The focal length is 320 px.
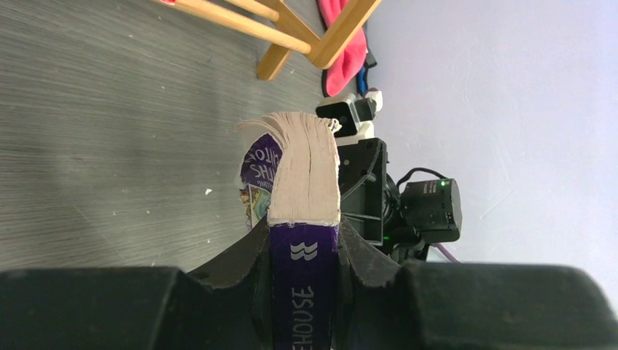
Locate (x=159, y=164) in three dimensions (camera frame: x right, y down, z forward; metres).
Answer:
(-0.158, -0.013, 0.331)

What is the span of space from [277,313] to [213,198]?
1.015ft

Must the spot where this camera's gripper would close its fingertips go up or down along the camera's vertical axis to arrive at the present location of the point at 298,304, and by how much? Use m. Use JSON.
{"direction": "down", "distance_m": 0.027}

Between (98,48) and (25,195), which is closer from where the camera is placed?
(25,195)

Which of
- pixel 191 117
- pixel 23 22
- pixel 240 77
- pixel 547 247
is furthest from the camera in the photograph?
pixel 547 247

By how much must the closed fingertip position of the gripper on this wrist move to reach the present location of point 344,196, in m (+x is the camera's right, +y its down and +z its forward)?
(0.032, -0.002, 0.114)

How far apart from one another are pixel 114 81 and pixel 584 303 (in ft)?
1.12

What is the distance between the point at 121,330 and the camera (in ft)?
0.12

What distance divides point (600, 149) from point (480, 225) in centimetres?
27.0

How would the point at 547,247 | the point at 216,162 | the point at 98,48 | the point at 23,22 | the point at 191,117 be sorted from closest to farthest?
the point at 23,22 → the point at 98,48 → the point at 191,117 → the point at 216,162 → the point at 547,247

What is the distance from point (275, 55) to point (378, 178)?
0.26m

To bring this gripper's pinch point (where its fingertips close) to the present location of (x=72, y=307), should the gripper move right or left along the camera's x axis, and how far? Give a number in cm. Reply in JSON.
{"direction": "left", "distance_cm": 2.1}

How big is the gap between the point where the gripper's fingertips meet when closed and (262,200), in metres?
0.04

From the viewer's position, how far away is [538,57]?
0.67 m

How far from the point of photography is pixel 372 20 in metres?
0.84

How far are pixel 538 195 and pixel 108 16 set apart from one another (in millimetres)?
802

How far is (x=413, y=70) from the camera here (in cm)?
79.2

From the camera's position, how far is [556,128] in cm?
65.5

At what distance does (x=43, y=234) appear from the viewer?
0.24m

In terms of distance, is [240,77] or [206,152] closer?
[206,152]

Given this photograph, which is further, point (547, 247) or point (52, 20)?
point (547, 247)

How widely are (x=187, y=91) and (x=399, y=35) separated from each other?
2.103 ft

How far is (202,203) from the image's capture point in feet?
1.27

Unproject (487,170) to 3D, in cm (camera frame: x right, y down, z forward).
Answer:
(41.1, -1.4, 71.7)

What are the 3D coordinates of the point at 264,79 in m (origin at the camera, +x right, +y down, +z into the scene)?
(-0.065, -0.143, 0.465)

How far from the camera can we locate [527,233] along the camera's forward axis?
681 millimetres

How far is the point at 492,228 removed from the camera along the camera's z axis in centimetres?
71.4
